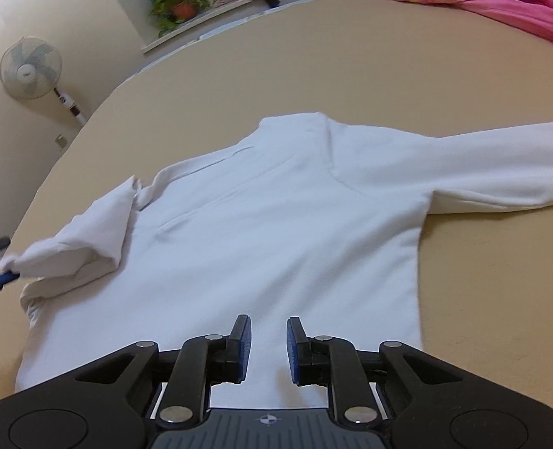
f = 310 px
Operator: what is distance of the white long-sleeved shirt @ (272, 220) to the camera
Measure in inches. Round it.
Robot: Roughly 12 inches from the viewpoint.
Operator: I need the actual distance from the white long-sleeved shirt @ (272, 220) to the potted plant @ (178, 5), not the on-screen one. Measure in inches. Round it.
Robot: Estimated: 91 inches.
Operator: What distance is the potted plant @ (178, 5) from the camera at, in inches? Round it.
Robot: It's 71 inches away.
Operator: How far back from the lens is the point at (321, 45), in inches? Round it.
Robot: About 25 inches from the camera.
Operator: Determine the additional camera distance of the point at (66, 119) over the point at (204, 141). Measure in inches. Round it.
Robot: by 52 inches
